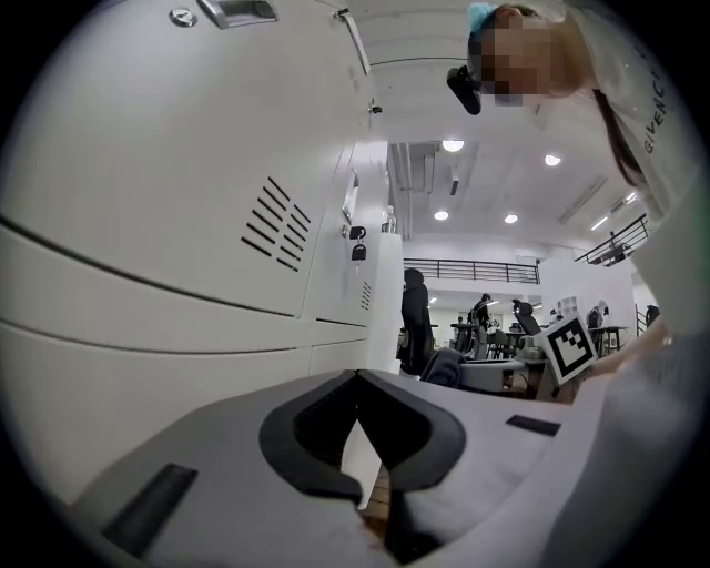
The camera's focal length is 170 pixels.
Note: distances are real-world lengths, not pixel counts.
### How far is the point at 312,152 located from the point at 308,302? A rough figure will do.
About 175 mm.

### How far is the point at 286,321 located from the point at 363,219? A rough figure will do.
About 289 mm.

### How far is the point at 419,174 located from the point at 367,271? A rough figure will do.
About 5033 mm.

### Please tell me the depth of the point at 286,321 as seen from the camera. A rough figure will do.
Depth: 149 mm.

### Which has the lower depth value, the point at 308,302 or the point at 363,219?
The point at 308,302.

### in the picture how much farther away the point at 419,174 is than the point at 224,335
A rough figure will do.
The point at 419,174 sits 3937 mm further back.

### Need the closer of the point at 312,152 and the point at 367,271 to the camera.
The point at 312,152 sits closer.

